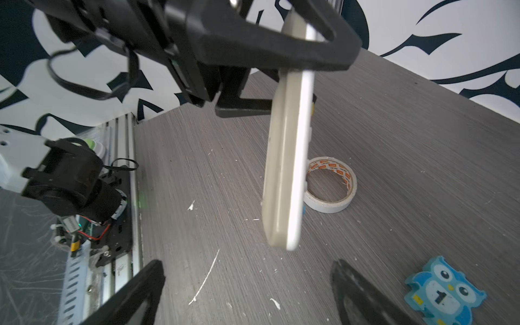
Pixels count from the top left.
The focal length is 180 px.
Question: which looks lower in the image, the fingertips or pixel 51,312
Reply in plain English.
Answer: In the image, pixel 51,312 appears lower than the fingertips.

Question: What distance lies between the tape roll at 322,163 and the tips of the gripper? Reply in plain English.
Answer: Straight-line range from the fingertips to the tape roll at 322,163: 28.3 centimetres.

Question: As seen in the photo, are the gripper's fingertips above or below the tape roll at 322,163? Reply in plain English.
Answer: In the photo, the gripper's fingertips are below the tape roll at 322,163.

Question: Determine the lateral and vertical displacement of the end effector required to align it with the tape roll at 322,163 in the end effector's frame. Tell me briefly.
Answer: Move 14.1 centimetres right and 6.1 centimetres down.

